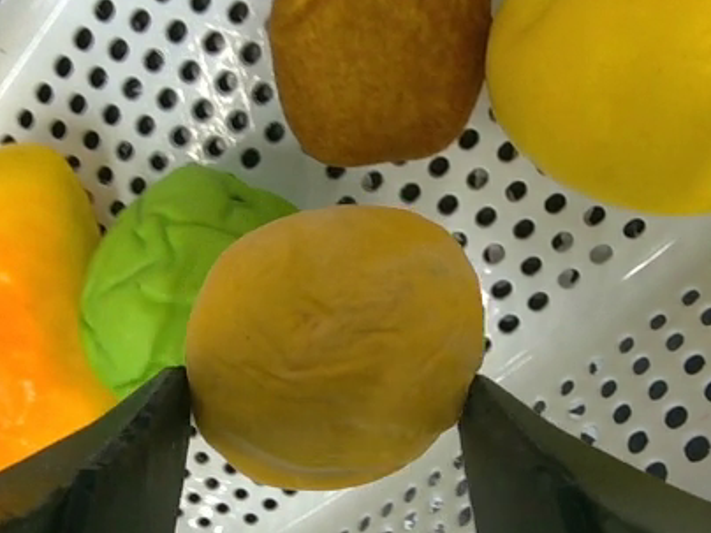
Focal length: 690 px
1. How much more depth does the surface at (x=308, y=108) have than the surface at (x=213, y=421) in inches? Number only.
1.7
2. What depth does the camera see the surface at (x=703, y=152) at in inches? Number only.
5.6
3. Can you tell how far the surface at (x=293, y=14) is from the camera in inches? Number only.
6.5
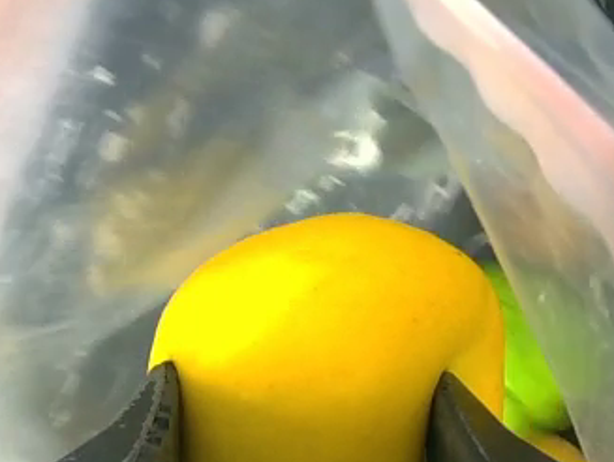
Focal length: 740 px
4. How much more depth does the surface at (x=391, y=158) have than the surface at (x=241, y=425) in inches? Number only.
9.6
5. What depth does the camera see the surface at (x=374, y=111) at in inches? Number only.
14.9
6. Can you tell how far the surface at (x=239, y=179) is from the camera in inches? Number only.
16.8
